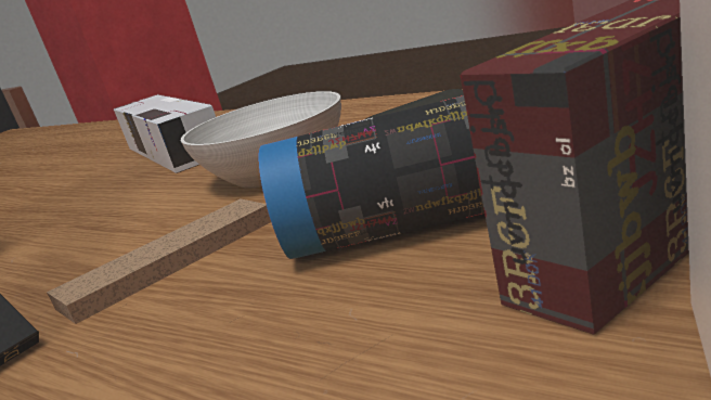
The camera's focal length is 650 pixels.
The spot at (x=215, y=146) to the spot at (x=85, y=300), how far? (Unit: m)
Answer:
0.115
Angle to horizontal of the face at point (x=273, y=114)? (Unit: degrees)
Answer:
69
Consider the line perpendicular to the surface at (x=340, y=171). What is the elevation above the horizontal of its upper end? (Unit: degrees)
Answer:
31
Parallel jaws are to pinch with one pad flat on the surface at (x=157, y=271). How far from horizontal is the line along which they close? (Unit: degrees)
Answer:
0
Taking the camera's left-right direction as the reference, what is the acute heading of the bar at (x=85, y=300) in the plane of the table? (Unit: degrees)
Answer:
42
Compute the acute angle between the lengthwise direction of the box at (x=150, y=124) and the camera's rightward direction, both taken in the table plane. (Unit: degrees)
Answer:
59
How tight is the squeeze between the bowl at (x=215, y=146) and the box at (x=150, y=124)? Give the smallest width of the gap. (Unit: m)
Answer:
0.038
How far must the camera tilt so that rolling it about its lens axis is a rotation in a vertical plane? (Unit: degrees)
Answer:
19
